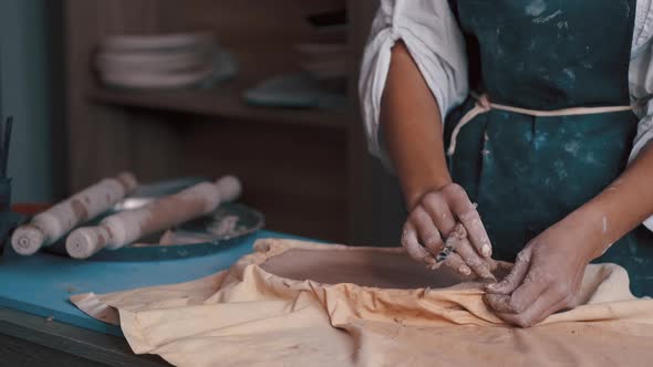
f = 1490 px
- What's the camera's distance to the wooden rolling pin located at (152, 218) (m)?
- About 2.50 m.
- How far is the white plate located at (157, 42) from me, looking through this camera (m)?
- About 3.68 m.
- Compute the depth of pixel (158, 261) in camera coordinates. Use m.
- About 2.47 m.
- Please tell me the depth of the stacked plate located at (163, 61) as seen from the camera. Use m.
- About 3.73 m.
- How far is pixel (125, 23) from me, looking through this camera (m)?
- About 3.85 m.
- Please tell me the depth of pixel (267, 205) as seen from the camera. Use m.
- About 4.06 m.
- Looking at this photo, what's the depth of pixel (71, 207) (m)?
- About 2.51 m.
